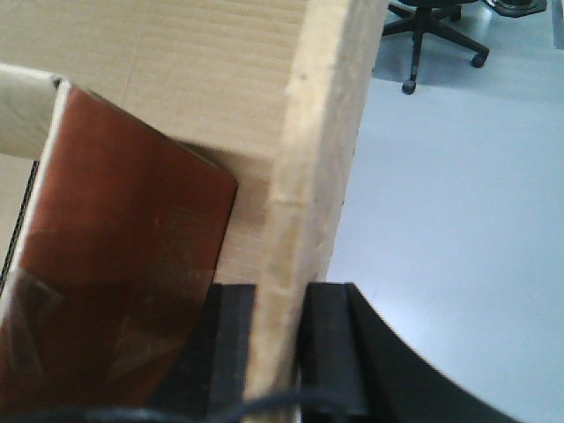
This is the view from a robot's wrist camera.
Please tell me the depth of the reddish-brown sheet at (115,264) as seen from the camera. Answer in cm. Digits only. 17.6
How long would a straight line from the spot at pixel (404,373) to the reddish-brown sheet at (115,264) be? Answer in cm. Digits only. 13.5
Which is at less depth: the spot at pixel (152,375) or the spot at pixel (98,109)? spot at pixel (98,109)
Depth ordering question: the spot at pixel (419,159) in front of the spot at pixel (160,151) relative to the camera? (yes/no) no
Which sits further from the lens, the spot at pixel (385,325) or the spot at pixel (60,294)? spot at pixel (60,294)
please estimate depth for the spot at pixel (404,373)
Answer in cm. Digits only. 7.5
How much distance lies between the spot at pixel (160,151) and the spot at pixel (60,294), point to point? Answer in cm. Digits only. 7.4
